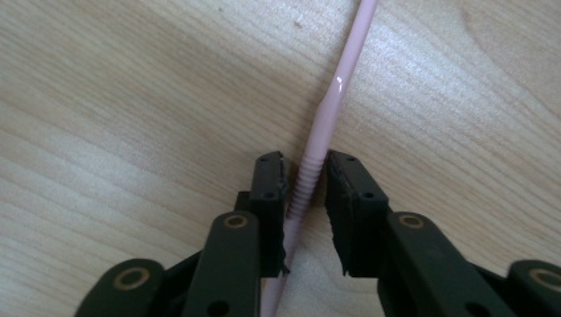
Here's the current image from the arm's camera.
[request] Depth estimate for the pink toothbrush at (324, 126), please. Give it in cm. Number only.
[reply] 10.1
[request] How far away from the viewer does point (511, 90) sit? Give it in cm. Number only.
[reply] 10.0
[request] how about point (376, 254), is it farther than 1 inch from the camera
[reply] Yes
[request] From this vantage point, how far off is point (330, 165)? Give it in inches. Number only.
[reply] 3.4
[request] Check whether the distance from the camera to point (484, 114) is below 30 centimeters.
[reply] Yes
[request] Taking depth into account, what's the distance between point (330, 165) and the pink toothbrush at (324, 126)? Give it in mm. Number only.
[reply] 20
